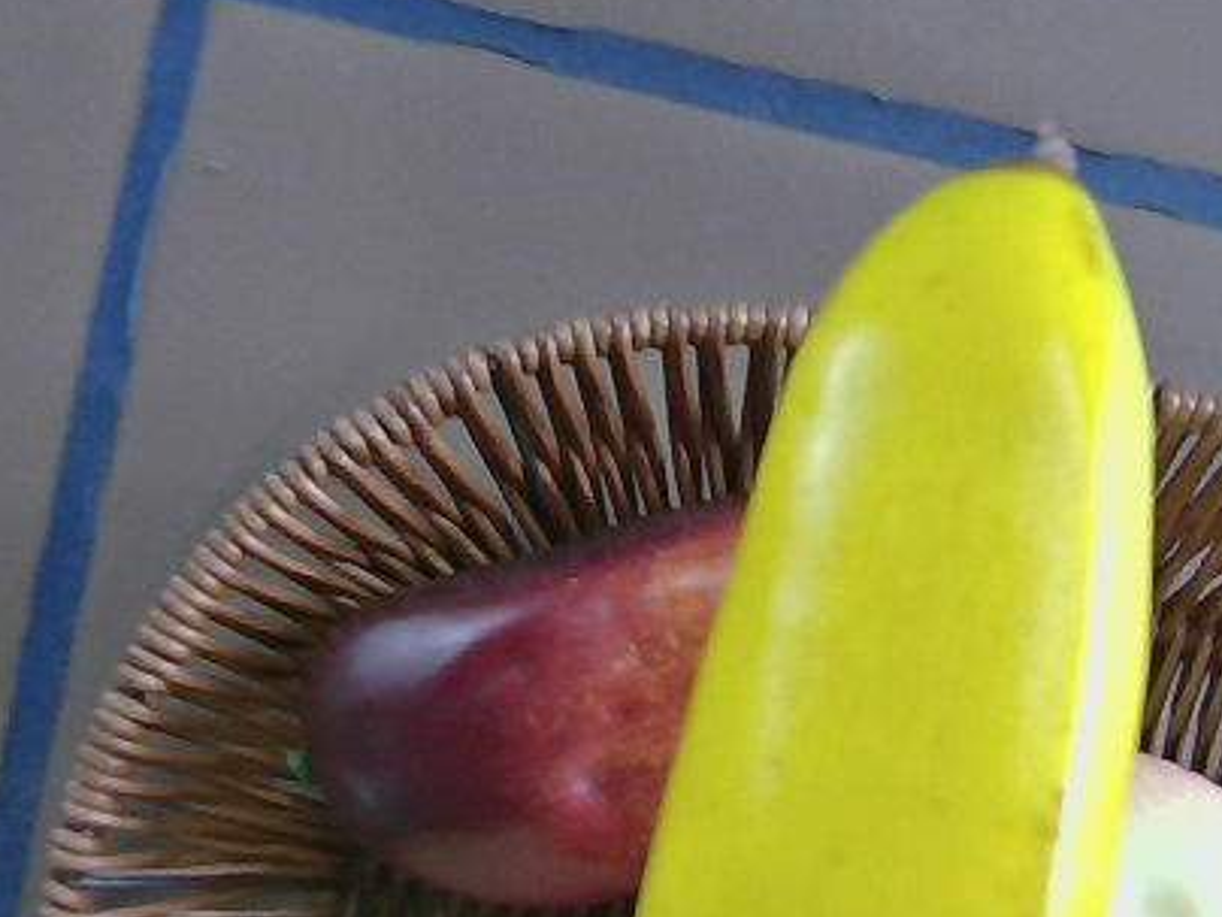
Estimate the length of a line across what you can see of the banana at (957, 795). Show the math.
True size ≈ 3.8 cm
Edge pixels: (679, 749), (1118, 823)
Size in the image = √((1118 - 679)² + (823 - 749)²) = 445 px
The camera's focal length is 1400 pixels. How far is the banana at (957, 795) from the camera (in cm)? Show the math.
Depth = focal length × true size / size in the image = 1400 × 3.8 / 445 = 12.0 cm
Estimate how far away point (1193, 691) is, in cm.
26.7
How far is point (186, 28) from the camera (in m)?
0.268
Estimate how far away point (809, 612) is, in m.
0.121
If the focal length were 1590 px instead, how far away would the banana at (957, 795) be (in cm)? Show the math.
Depth = focal length × true size / size in the image = 1590 × 3.8 / 445 = 13.6 cm
